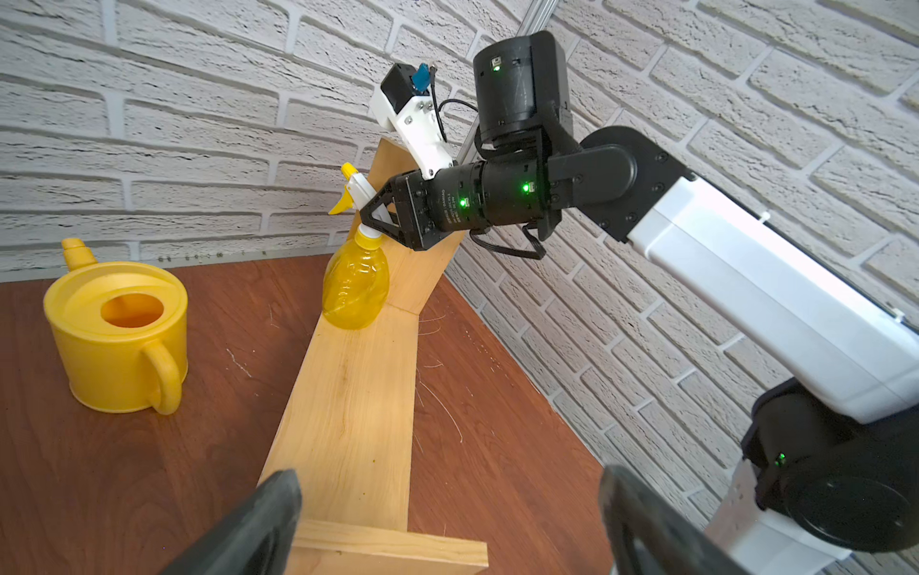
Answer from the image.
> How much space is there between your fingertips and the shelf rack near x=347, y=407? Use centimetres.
32.5 cm
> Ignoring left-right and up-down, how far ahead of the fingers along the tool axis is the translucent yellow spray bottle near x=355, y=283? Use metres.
0.320 m
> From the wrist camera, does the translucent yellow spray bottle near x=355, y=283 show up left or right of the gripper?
left
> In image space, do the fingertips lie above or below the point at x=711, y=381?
below
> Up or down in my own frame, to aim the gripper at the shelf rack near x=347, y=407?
down
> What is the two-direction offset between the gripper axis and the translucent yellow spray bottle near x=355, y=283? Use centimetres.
left by 12.5 cm / down by 8.8 cm
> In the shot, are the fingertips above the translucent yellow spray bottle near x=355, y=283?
no
